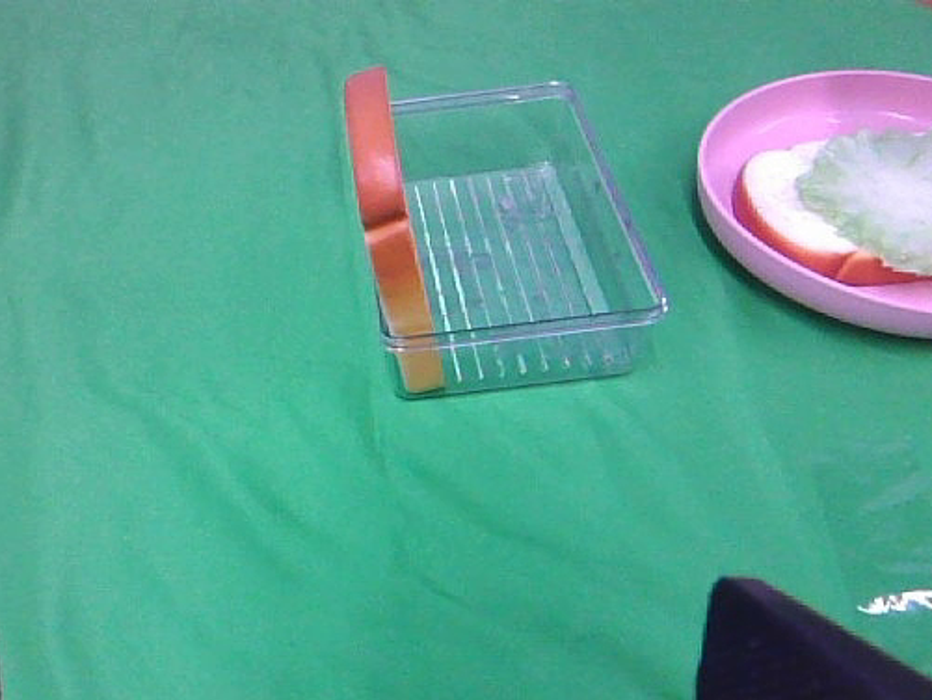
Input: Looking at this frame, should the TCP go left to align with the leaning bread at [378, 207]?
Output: No.
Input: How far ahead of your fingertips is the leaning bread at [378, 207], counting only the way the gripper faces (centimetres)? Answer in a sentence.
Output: Moving straight along its axis, the tool tip reaches the level of the leaning bread at [378, 207] after 28.1 centimetres.
